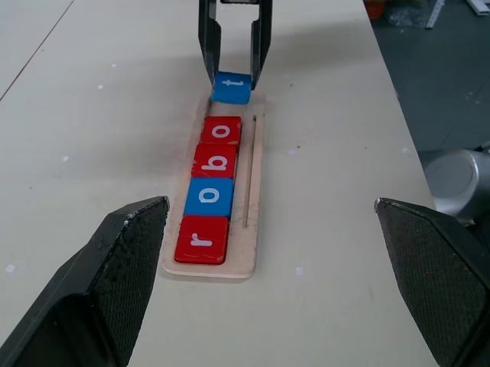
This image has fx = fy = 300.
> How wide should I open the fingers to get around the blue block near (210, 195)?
roughly 3.1cm
